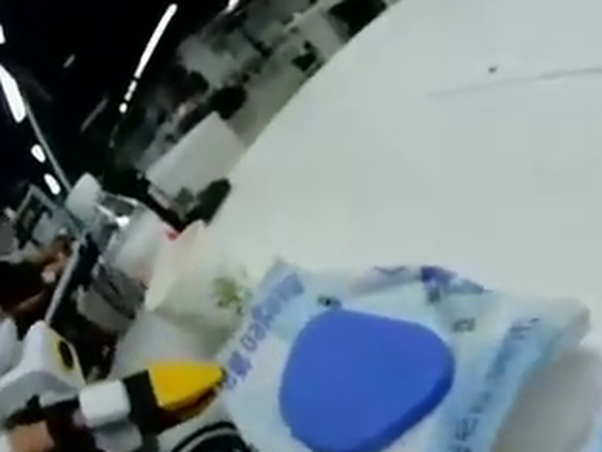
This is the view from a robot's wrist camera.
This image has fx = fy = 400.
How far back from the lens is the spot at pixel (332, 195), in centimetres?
35.3 cm.
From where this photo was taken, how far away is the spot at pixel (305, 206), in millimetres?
378 mm.
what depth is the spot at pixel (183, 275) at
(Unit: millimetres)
261 mm.
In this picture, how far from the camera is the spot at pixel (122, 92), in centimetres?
428.9 cm.
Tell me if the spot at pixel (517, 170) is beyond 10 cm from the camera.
Yes.
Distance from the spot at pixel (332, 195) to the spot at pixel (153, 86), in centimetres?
464.5 cm.
